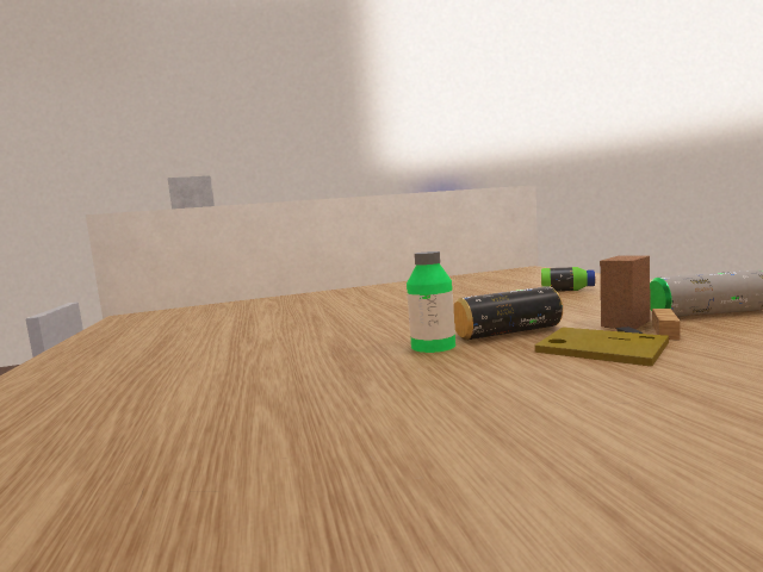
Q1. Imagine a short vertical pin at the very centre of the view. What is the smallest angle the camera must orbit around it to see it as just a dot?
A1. 82 degrees.

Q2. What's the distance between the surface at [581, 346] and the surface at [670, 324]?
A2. 0.111 m.

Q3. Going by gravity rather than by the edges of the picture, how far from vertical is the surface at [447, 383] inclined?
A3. 90 degrees.

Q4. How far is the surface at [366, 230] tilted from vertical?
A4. 0 degrees.

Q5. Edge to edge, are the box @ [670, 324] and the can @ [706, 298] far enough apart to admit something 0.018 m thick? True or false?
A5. True.

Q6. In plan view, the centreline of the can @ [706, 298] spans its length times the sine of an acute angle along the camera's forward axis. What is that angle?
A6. 1 degree.

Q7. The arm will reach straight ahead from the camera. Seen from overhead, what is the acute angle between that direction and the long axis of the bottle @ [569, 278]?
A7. 72 degrees.

